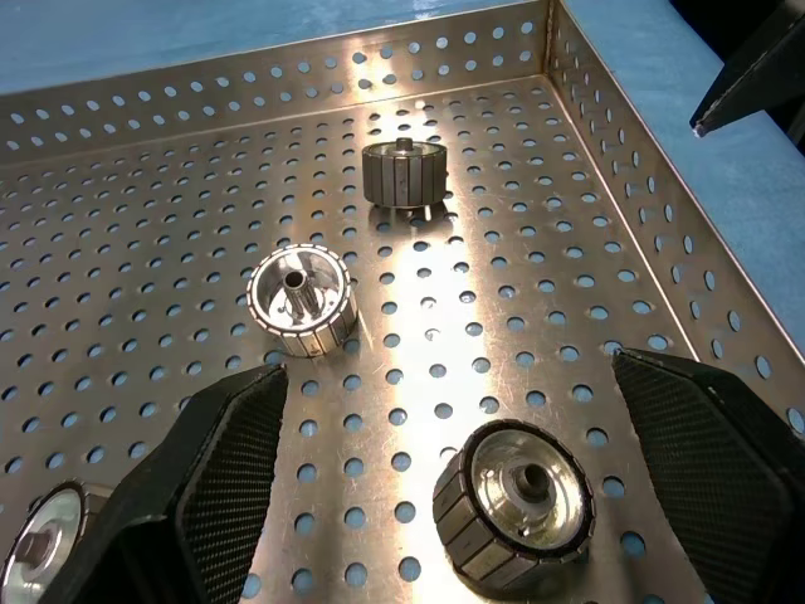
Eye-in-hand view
How wide must the gripper open to fit around the metal roller at column 404, row 170, in centimetres? Leave out the unit. 3.6
